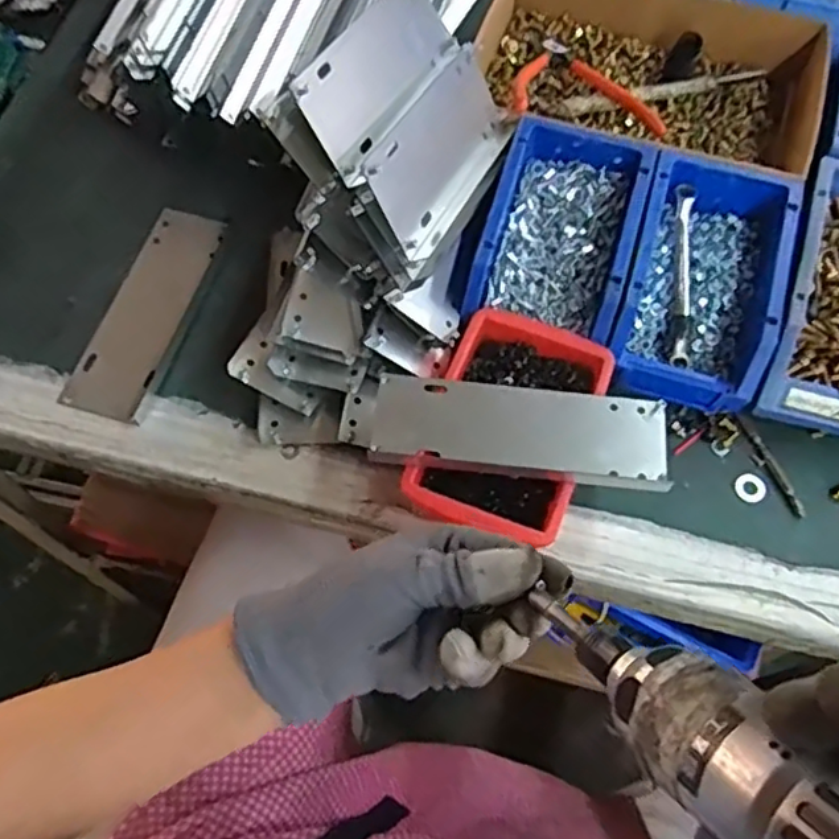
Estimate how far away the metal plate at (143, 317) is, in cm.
55.9
